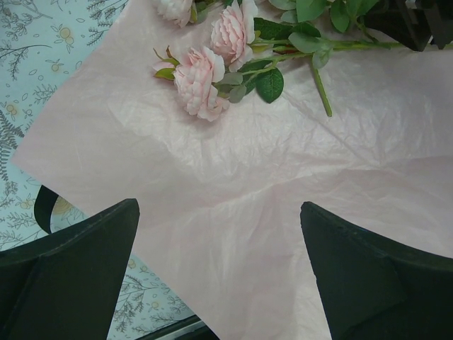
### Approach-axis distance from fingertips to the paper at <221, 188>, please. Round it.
0.12 meters.

